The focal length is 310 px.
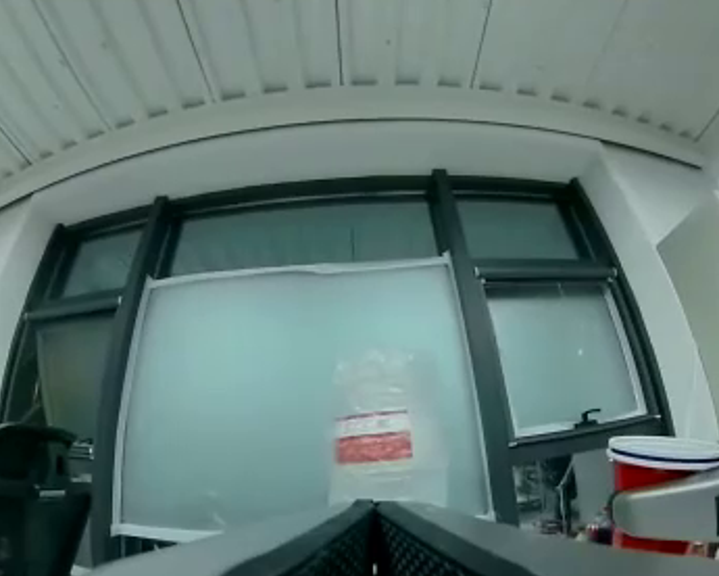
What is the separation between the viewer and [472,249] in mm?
1681

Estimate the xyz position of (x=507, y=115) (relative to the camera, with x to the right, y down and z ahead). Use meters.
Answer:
(0.789, -0.964, 1.575)

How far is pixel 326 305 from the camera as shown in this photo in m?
1.431

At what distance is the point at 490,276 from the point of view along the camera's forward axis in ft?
4.608

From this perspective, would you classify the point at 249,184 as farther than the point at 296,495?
Yes

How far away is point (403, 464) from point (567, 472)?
1.268m

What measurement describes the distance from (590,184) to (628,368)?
3.596 feet

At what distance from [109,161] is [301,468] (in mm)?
1948

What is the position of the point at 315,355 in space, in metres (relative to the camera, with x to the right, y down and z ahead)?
(-0.189, 0.286, 1.310)

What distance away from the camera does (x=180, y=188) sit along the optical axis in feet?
5.717

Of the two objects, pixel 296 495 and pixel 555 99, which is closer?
pixel 296 495

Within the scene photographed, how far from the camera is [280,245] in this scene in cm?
172.9

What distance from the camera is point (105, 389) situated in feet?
3.749

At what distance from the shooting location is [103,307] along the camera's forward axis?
4.523ft

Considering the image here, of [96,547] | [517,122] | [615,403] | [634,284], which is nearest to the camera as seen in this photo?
[96,547]

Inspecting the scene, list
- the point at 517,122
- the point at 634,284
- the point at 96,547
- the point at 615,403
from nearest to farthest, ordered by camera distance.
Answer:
the point at 96,547, the point at 615,403, the point at 634,284, the point at 517,122

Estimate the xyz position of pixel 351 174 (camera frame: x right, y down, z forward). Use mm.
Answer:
(-47, -651, 1795)

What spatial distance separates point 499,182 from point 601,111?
2.822 ft

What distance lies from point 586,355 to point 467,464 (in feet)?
2.598

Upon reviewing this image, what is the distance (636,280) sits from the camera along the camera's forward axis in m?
1.302

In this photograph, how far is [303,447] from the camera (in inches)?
43.91

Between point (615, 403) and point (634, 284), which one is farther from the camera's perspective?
point (634, 284)

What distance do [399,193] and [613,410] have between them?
1591mm
